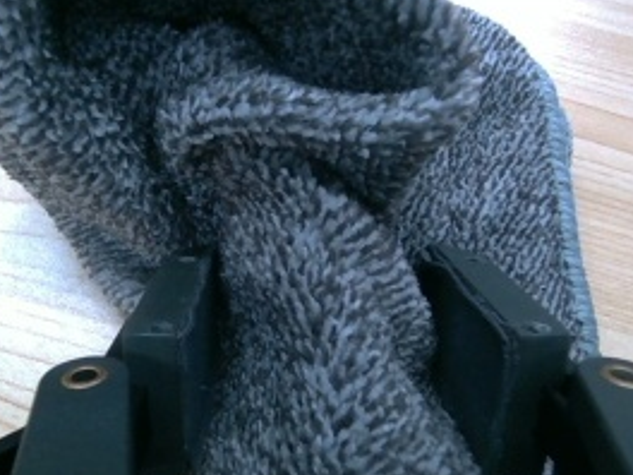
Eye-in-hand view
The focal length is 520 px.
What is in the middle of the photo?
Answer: A fuzzy grey cloth
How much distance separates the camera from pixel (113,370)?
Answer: approx. 6.6 centimetres
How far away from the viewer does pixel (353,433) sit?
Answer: approx. 7.6 centimetres
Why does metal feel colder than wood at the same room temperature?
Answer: Metal conducts heat away from your skin faster than wood does.
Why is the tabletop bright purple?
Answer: The tabletop isn't purple; it's a pale, light wood colour.
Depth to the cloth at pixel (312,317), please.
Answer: approx. 8.0 centimetres
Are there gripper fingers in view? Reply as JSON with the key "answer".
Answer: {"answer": "yes"}
